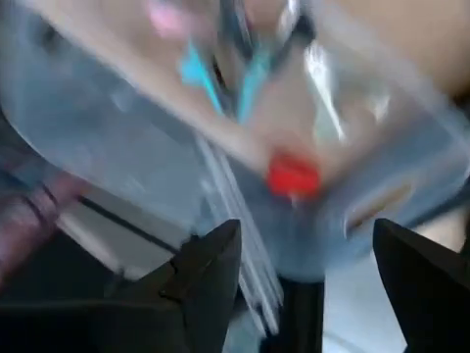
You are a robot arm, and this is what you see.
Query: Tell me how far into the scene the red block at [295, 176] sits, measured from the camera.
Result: 10.4 inches
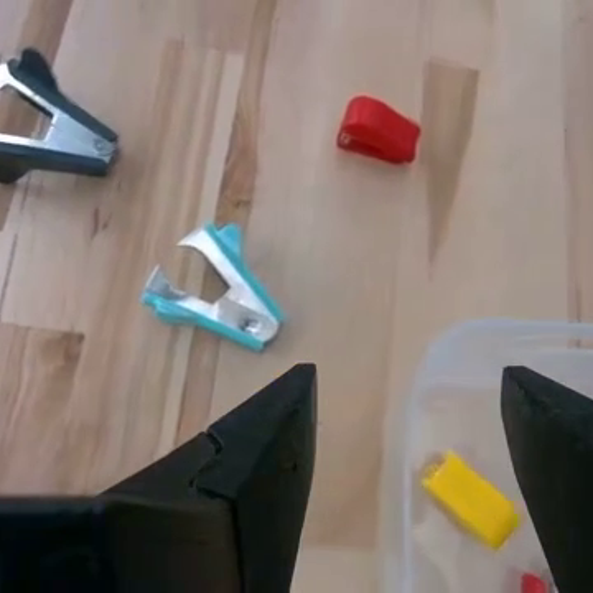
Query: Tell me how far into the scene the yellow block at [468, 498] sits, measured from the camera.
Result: 8.4 inches
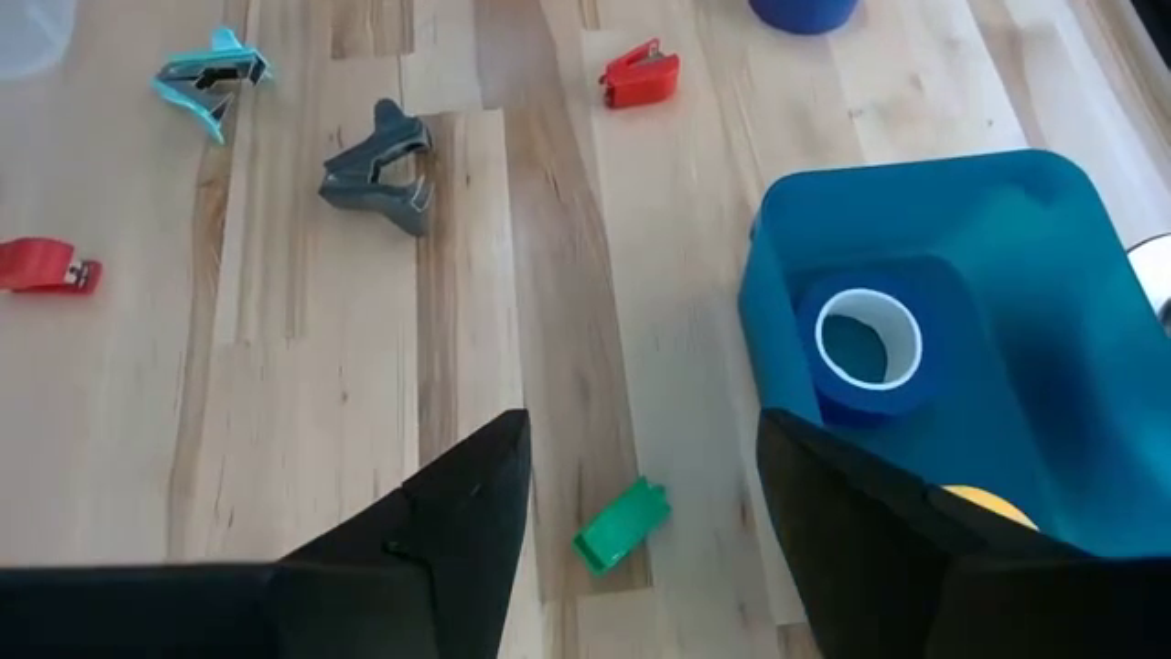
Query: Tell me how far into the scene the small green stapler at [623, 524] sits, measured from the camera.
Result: 8.7 inches
